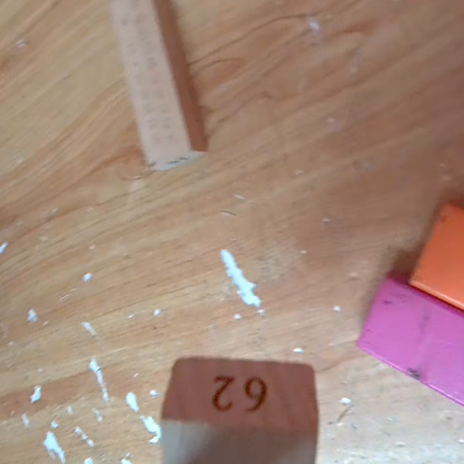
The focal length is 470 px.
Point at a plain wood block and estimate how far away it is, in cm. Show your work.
Position in the image: (166, 112)
Edge pixels: (126, 77), (186, 63)
Apparent span = √((186 - 126)² + (77 - 63)²) = 62 px
Physical span ≈ 2.8 cm
Distance from the camera = focal length · physical span / apparent span = 470 · 2.8 / 62 = 21.2 cm
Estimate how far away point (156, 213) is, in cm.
23.0
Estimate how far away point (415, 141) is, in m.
0.175
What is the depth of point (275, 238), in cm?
20.3
